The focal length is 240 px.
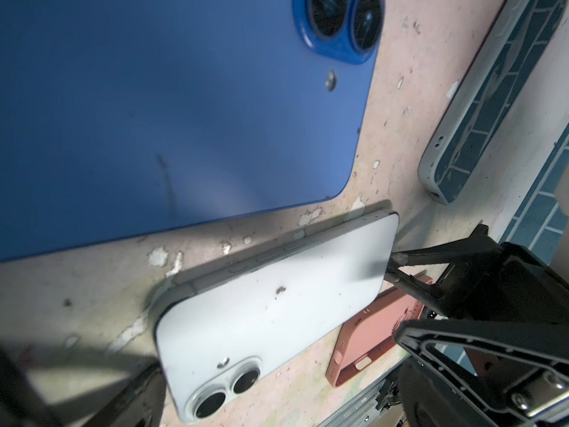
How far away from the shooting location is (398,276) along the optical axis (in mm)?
170

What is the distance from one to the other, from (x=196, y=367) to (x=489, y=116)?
236 millimetres

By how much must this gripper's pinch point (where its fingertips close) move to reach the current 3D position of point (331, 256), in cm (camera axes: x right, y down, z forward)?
(2.6, -3.7, 3.1)

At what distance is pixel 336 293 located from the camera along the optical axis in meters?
0.14

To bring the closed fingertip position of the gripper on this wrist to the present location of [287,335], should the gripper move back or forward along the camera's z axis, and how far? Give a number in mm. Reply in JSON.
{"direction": "forward", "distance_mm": 32}

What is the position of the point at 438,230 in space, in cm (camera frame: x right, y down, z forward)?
(15.3, 1.8, 23.9)

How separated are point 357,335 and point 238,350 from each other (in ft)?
0.43

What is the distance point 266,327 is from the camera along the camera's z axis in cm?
10.8

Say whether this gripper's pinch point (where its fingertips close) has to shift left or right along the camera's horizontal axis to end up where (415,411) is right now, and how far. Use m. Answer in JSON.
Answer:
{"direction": "right", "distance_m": 0.048}

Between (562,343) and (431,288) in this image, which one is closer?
(562,343)

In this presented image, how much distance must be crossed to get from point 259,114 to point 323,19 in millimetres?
30

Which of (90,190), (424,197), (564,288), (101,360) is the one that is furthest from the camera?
(424,197)

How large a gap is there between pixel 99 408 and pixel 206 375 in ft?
0.12

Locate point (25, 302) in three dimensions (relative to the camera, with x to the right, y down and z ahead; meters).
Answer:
(-0.065, 0.021, 0.058)

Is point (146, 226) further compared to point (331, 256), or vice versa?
point (331, 256)

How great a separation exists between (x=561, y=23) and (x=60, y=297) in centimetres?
30.6

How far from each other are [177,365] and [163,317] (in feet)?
0.07

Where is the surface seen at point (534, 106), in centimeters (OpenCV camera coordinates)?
(27.3, -10.8, 27.7)

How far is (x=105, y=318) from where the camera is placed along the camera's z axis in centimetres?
7.1

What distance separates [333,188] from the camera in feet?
0.34

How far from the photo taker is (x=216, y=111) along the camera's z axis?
0.07 meters

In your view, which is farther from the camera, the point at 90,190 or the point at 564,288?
the point at 564,288

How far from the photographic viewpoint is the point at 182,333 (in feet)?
0.26

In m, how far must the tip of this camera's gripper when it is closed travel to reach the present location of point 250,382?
0.03

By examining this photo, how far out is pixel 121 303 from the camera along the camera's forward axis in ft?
0.24

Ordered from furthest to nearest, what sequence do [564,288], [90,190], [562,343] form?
[564,288], [562,343], [90,190]

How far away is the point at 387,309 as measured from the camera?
0.677 feet
